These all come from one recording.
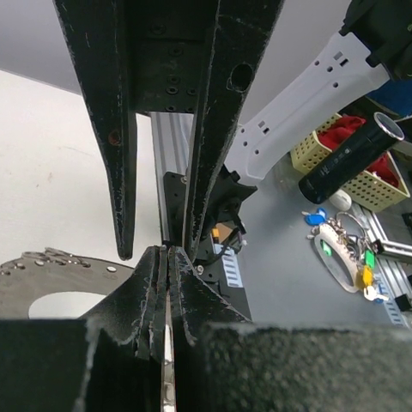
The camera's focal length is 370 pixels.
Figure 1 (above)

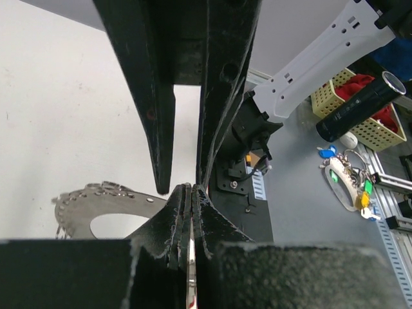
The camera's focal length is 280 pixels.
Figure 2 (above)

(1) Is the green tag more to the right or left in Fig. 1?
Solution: right
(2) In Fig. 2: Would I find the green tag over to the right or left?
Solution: right
